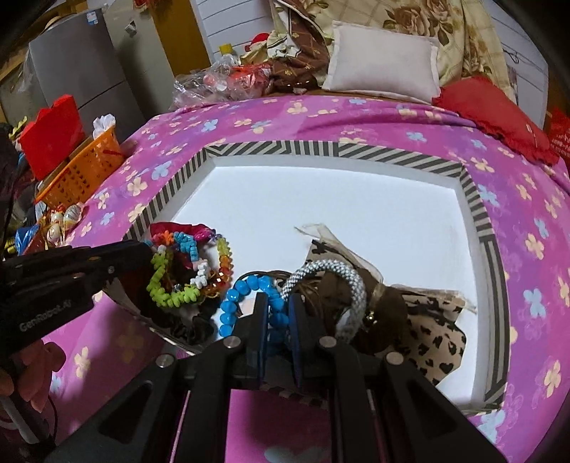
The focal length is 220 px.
Give me the depth of the spot at [186, 211].
About 24.4 cm
Give the depth of the spot at [187, 389] relative to the camera.
About 6.2 cm
What distance is the spot at [210, 76] from the camera at?
About 69.8 cm
Next, the distance between the spot at [187, 389] and the spot at [186, 211].
About 21.7 cm
hey which is further back, the spot at [242, 229] or the spot at [257, 79]
The spot at [257, 79]
What's the depth of the spot at [404, 344] in this frame?
About 10.6 cm
What's the depth of the spot at [393, 258] in this frame?
About 15.2 cm
